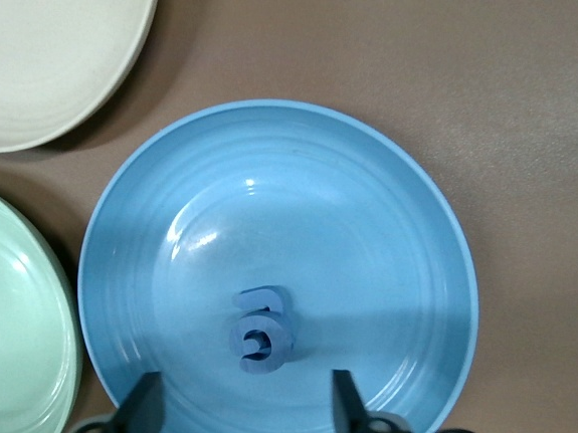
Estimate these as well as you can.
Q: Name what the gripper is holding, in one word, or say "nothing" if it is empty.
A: Nothing
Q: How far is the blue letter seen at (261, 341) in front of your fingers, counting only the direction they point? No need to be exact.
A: The blue letter seen at (261, 341) is 4 cm ahead.
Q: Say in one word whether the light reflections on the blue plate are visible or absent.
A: Visible
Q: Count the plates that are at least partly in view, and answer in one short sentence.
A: There are three plates in view.
